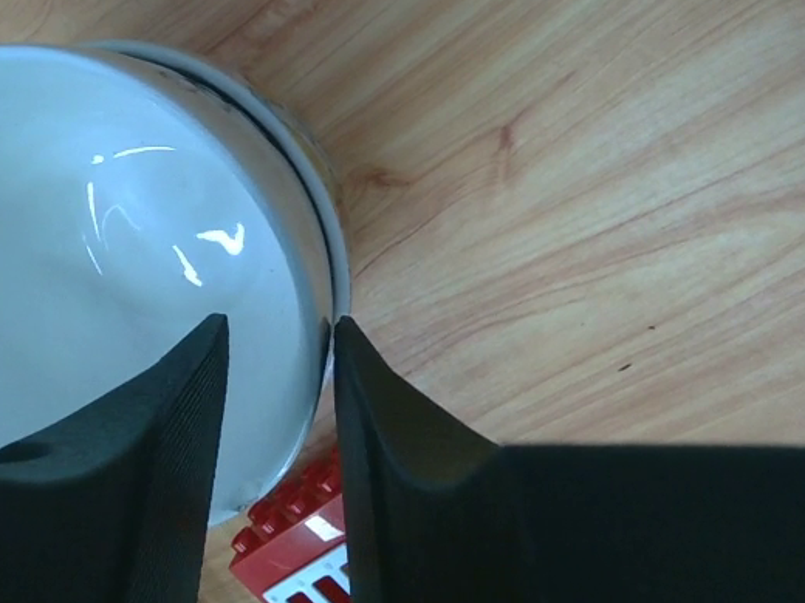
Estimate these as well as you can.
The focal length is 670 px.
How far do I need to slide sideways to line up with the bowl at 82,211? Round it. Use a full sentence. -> Relative to the jaws, the side-to-side position of the bowl at 82,211 is 6 centimeters to the left.
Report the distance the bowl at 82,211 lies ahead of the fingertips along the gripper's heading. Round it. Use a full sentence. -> The approach-axis offset between the TCP and the bowl at 82,211 is 5 centimeters.
